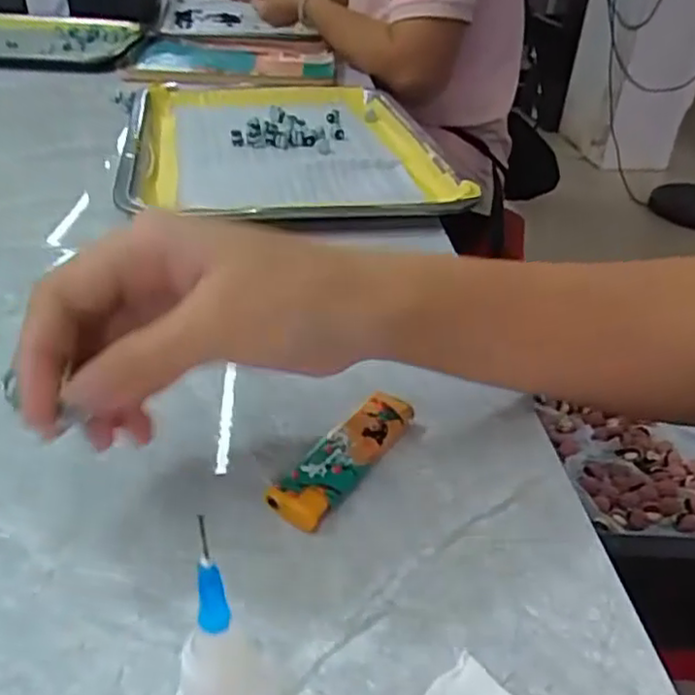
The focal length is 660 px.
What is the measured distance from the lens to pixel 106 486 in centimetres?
25.6

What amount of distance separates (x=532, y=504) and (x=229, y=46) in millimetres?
856

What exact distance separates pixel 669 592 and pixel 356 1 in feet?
2.877

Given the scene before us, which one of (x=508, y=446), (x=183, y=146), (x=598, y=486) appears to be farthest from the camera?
(x=598, y=486)

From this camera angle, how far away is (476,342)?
0.844 feet

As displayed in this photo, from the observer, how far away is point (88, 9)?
0.970m

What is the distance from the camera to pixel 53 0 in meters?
0.960

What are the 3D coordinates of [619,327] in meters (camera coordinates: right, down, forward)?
(0.114, -0.008, 0.277)

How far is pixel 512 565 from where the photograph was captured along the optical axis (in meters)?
0.233

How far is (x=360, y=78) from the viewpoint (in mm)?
862

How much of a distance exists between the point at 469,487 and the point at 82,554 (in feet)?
0.479

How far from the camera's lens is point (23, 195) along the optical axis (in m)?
0.490

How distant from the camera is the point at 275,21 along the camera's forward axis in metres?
0.990

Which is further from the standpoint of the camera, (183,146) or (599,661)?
(183,146)

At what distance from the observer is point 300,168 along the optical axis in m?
0.535

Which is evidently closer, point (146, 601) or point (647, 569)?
point (146, 601)

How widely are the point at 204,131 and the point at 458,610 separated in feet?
1.675

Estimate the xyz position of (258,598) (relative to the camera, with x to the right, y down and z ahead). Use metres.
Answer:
(-0.029, 0.083, 0.217)

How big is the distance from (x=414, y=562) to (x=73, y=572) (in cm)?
11.6

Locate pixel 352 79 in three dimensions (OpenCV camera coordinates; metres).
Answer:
(0.007, -0.345, 0.864)

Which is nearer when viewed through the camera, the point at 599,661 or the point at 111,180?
the point at 599,661

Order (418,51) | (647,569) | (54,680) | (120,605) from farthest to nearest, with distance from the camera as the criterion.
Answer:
(418,51), (647,569), (120,605), (54,680)

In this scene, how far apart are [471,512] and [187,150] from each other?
1.461 ft
